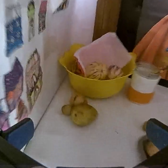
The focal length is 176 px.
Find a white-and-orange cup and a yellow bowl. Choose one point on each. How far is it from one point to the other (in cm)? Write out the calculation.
White-and-orange cup: pixel (143, 85), depth ≈ 47.2 cm
Yellow bowl: pixel (95, 88), depth ≈ 45.4 cm
Difference across the image ≈ 13.3 cm
Depth difference = 47.2 − 45.4 = 1.8 cm
Total distance = √(difference across the image² + depth difference²) = √(13.3² + 1.8²) = 13.4 cm
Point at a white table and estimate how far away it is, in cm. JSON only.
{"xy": [112, 140], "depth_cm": 38.1}
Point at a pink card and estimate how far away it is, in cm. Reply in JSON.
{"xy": [103, 52], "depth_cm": 48.3}
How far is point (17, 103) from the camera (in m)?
0.248
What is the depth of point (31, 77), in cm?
30.3
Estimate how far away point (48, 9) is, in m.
0.328
